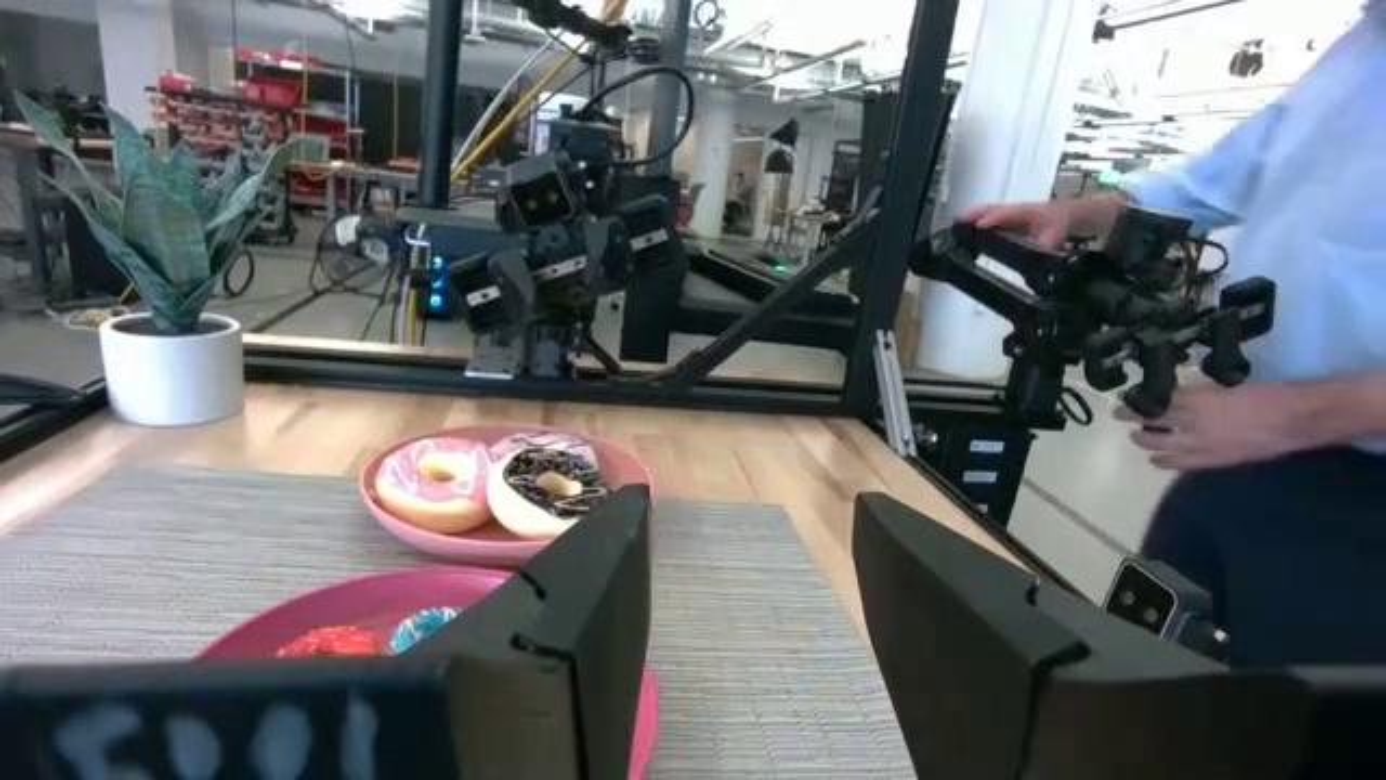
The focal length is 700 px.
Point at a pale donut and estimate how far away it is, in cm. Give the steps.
Position in the image: (429, 479)
Edges: (375, 486), (486, 486)
Apparent size = 486 - 375 = 111 px
Physical size ~ 6.5 cm
Distance = focal length * physical size / apparent size = 700 * 6.5 / 111 = 41.0 cm
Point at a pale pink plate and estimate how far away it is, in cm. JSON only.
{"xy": [369, 603], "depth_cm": 33.0}
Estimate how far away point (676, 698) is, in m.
0.343
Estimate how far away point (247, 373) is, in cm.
66.1
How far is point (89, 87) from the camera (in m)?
3.643
